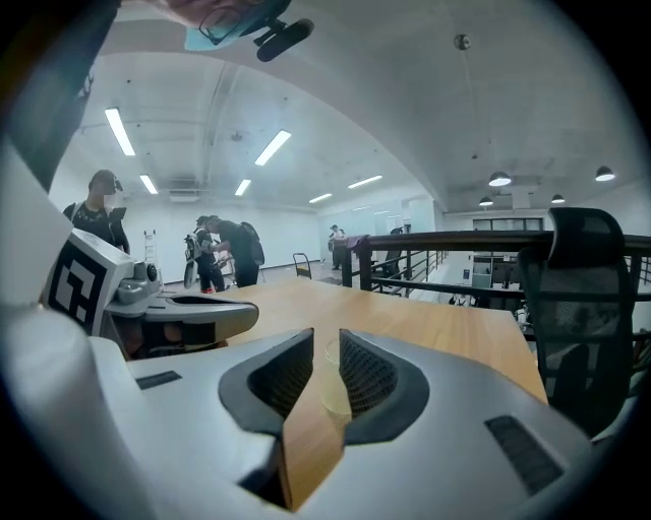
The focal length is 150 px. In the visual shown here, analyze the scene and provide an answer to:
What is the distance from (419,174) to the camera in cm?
207.4

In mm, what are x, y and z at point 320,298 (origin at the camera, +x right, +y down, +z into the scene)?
(-23, 177, 652)

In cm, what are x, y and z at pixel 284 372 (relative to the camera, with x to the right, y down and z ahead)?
(-2.3, 6.4, 7.2)

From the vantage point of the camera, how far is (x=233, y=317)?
0.113 m

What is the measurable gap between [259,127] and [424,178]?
311.5cm

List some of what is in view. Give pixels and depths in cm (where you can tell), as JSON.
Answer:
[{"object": "black office chair", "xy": [585, 304]}, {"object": "cup", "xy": [334, 382]}, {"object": "dark railing", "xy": [458, 245], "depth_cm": 43.8}]

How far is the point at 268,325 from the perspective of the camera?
43.7cm

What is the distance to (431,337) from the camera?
0.305 metres

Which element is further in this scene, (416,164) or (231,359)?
(416,164)

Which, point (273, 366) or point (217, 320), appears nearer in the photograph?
point (273, 366)

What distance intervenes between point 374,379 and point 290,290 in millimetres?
748

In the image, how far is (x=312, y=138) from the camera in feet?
8.982

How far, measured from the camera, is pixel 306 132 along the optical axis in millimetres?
2548

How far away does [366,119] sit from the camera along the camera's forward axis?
1139 mm

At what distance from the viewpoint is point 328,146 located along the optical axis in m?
3.013

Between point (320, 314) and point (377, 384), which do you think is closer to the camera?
point (377, 384)

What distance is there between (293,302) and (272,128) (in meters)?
3.262

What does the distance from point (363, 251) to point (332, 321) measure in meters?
0.480
